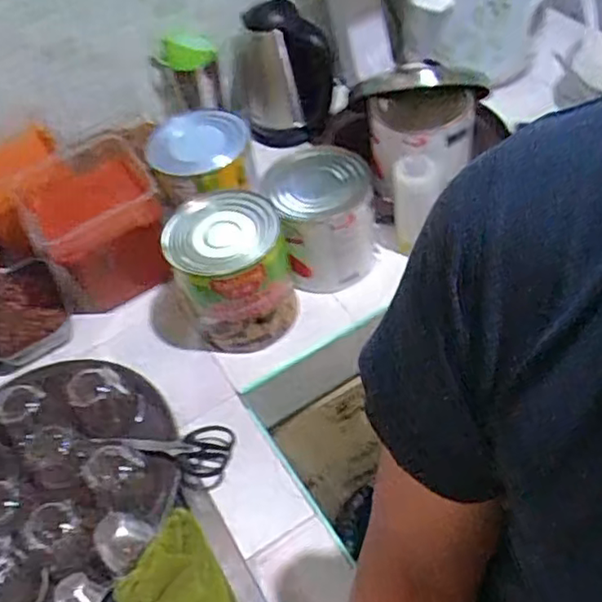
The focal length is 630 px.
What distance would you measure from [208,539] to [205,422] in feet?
0.476

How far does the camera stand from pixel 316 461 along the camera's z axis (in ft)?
3.992

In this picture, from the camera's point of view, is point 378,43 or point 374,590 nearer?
point 374,590

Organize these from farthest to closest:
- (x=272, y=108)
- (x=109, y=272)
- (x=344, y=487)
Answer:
1. (x=344, y=487)
2. (x=272, y=108)
3. (x=109, y=272)

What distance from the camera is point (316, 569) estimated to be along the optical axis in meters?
0.701

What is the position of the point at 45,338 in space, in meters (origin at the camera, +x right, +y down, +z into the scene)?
(-0.383, 0.057, 0.940)

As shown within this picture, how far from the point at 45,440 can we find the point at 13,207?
0.388 metres

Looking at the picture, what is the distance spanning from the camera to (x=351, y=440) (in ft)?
4.035

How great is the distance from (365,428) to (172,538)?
0.535 meters

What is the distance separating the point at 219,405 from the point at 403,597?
442 millimetres

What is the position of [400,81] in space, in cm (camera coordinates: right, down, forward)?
(15.7, -34.6, 98.7)

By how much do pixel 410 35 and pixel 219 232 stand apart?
1.857 ft

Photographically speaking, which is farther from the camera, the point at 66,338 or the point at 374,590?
the point at 66,338

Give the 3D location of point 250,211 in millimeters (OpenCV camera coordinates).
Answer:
(-68, -121, 850)

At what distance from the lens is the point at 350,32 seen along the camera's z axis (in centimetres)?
118.0

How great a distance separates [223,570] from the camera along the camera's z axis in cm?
71.7

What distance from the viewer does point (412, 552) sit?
0.431 m

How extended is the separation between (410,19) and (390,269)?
1.552 ft

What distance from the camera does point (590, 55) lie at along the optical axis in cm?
105.6

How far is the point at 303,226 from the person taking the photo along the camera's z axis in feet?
2.809

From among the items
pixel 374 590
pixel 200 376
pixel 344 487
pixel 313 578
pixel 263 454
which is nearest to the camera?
pixel 374 590

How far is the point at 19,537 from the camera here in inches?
27.31

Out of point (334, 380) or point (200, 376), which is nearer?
point (200, 376)
